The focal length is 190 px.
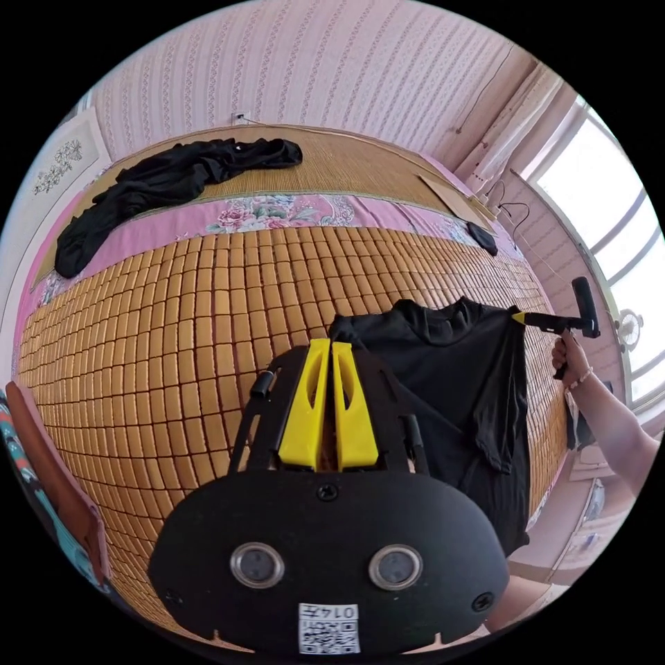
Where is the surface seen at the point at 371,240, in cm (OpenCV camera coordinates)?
(7.9, -21.1, 38.4)

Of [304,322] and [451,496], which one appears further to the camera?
[304,322]

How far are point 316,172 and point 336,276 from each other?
0.436m

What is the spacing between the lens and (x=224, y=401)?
0.212 metres

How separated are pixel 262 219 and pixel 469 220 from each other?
835 millimetres

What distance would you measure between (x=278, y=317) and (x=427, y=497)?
0.871ft

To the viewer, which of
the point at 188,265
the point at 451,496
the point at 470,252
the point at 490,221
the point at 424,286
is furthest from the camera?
the point at 490,221

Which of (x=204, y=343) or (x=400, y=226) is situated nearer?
(x=204, y=343)

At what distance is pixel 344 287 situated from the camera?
12.58 inches

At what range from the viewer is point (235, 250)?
0.297 metres

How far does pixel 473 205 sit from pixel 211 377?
1375 millimetres

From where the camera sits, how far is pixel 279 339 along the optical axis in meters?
0.260

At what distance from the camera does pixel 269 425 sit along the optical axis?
2.72 inches

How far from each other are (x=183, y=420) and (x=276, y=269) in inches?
10.43

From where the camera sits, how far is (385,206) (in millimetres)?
470

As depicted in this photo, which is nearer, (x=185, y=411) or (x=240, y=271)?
(x=185, y=411)

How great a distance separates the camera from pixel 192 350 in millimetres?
223

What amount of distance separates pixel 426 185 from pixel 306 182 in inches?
23.62

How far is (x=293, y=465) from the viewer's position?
6.0cm

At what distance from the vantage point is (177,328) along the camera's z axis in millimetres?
228

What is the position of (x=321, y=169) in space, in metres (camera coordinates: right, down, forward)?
(-0.045, -0.549, 0.488)

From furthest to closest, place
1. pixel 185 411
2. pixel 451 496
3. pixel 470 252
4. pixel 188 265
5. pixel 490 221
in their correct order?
pixel 490 221, pixel 470 252, pixel 188 265, pixel 185 411, pixel 451 496

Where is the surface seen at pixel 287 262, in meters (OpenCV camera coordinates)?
(-0.082, -0.131, 0.313)
